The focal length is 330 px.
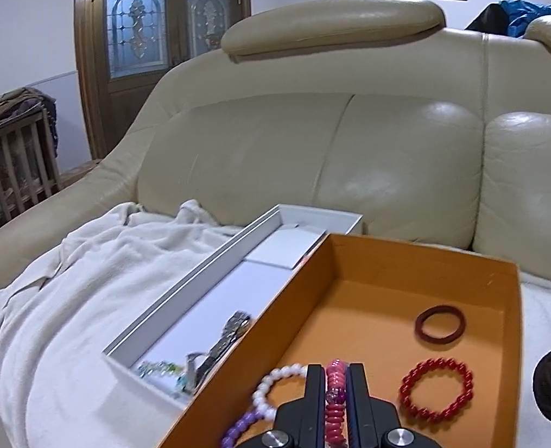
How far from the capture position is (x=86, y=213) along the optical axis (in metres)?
0.686

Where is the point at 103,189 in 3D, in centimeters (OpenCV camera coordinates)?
(-42.7, -10.1, 74.9)

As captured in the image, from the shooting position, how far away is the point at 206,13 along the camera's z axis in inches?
124.27

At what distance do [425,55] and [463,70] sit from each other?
0.260ft

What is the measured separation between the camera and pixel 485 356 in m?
0.233

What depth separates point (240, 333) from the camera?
1.026ft

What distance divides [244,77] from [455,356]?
741 mm

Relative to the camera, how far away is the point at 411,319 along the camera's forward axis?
29.4 centimetres

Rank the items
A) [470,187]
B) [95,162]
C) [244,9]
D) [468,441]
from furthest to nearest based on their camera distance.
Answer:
[244,9], [95,162], [470,187], [468,441]

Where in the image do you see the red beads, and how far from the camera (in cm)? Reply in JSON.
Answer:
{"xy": [435, 392], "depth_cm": 21.4}

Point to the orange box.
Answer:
[509,349]

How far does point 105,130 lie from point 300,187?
2.639 meters

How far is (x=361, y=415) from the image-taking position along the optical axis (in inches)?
3.05

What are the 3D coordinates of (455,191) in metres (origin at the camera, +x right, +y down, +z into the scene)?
(0.255, -0.056, 0.432)

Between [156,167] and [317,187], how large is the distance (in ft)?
1.355

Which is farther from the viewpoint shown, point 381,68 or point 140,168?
point 140,168

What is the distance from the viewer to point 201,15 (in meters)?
3.103

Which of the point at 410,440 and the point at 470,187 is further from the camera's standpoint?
the point at 470,187

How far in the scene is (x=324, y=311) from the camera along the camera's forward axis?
0.329m
